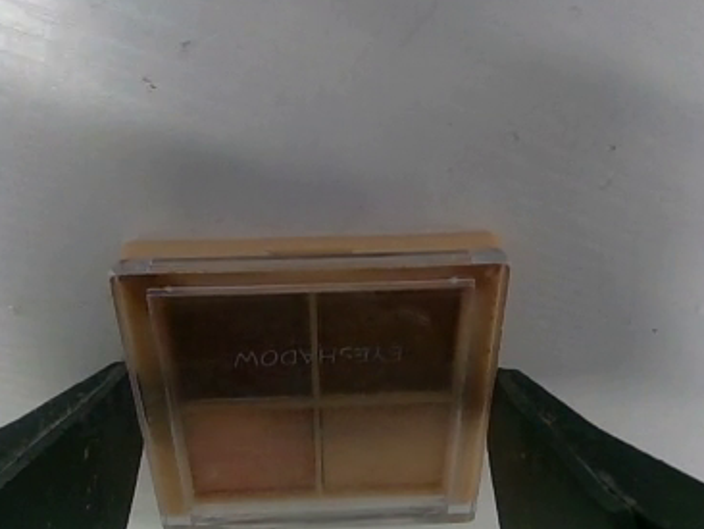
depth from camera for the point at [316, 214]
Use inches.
About 5.1 inches.
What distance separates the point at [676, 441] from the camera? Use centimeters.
About 16.6 centimeters.
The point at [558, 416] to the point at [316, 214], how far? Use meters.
About 0.052 meters.
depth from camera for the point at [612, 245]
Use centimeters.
About 13.7 centimeters.
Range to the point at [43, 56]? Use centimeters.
About 11.2 centimeters.
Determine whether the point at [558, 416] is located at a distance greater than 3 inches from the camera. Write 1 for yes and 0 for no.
1
